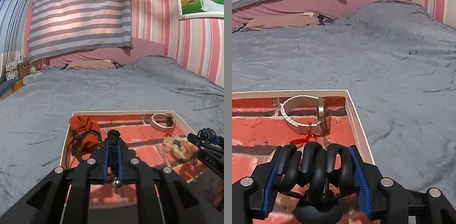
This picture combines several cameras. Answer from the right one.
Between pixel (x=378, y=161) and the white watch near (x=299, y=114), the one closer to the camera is pixel (x=378, y=161).
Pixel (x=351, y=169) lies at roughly 8.8 cm from the camera.
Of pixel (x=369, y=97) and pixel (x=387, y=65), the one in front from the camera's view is pixel (x=369, y=97).
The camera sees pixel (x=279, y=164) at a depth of 8.2 cm.
